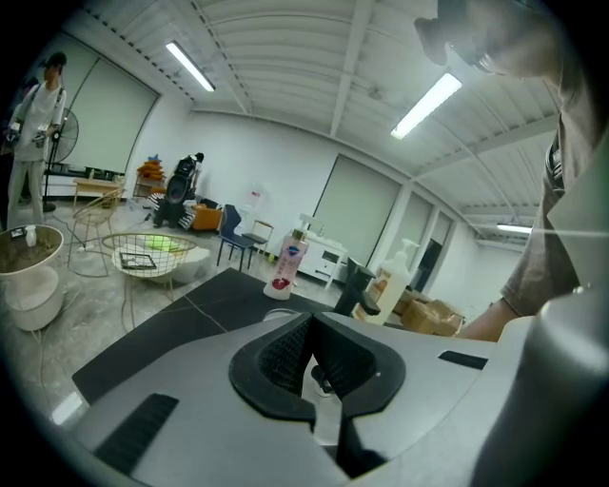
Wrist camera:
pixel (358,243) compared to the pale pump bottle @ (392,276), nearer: The pale pump bottle @ (392,276).
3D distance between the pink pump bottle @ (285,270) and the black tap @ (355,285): 0.7 ft.
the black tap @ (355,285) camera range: 1.3 ft.
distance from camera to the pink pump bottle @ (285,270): 1.3 ft.
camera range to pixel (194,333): 0.6 ft.
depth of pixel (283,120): 7.9 ft.
